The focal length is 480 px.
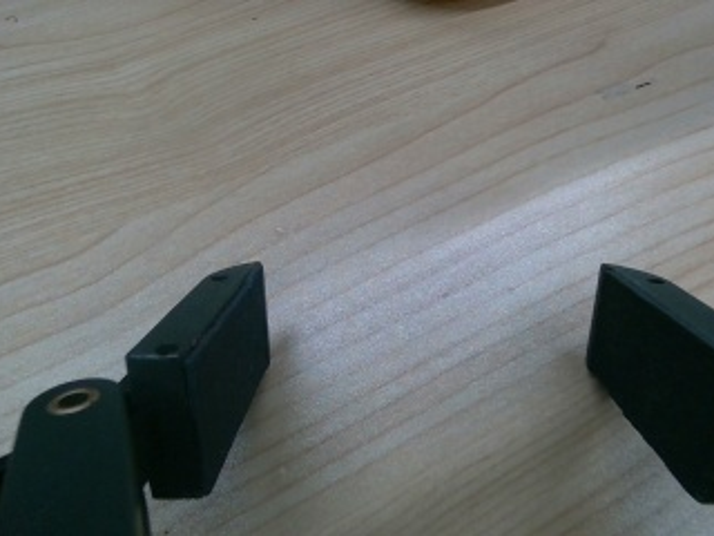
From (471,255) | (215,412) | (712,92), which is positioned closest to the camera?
(215,412)

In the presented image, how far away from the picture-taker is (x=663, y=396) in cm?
6.7

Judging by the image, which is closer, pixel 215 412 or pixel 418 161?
pixel 215 412

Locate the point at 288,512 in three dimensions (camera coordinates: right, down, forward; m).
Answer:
(-0.013, 0.046, 0.091)

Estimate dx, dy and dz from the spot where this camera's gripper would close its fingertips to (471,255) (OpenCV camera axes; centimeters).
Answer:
(1.2, -0.9, 0.4)

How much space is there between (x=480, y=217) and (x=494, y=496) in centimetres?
6.4

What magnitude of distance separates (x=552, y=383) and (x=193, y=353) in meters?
0.073

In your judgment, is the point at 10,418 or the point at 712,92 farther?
the point at 712,92

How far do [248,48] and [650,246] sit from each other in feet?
0.434

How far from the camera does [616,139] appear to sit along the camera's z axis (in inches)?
5.20

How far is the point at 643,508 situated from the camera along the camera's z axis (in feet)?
0.288

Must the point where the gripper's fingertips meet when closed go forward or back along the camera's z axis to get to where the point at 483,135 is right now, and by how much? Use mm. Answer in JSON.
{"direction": "forward", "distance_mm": 23}

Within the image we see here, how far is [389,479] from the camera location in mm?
93

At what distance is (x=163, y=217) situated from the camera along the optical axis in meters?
0.125

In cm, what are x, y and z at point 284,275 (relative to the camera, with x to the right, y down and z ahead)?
(-1.7, 0.2, 11.6)

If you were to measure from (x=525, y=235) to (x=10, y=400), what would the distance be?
0.396ft

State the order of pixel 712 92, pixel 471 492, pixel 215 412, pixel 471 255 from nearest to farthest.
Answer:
1. pixel 215 412
2. pixel 471 492
3. pixel 471 255
4. pixel 712 92

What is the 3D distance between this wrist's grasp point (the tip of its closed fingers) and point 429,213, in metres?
0.023

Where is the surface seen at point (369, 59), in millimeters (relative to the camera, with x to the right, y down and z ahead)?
(4, -66, 152)

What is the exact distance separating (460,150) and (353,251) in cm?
4.3

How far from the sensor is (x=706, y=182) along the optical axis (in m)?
0.124

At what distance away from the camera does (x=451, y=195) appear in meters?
0.125

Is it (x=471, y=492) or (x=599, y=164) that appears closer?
(x=471, y=492)

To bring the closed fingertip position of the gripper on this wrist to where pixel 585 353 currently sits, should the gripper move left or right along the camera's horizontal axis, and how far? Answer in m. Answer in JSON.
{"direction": "right", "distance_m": 0.034}

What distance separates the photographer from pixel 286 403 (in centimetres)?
10.1

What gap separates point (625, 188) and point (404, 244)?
61 millimetres

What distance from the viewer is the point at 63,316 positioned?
11.3cm
